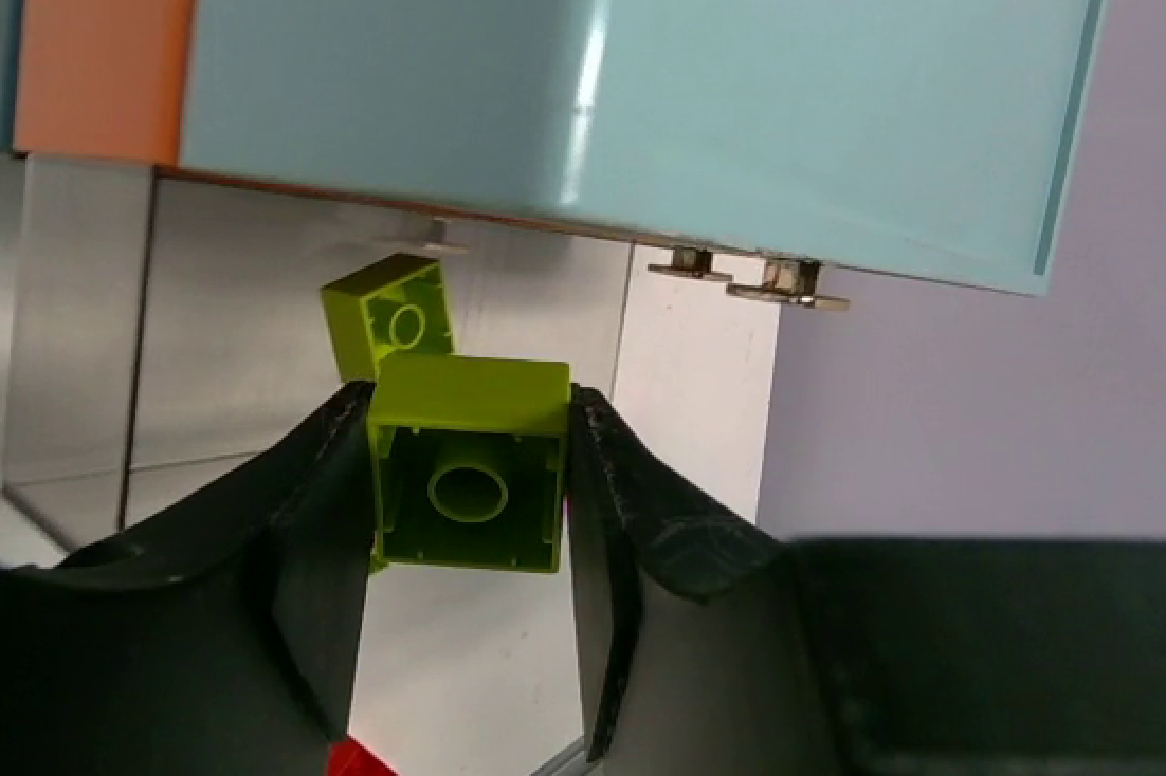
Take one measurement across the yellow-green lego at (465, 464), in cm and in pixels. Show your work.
True span ≈ 3.6 cm
Endpoints: (459, 564), (472, 358)
Span in the image = √((472 - 459)² + (564 - 358)²) = 206 px
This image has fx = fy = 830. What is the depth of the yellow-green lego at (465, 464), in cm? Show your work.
Depth = focal length × true span / span in the image = 830 × 3.6 / 206 = 14.5 cm
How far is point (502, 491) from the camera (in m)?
0.135
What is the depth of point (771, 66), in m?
0.120
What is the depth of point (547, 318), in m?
0.476
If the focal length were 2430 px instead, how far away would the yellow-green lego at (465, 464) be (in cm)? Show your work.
Depth = focal length × true span / span in the image = 2430 × 3.6 / 206 = 42.5 cm
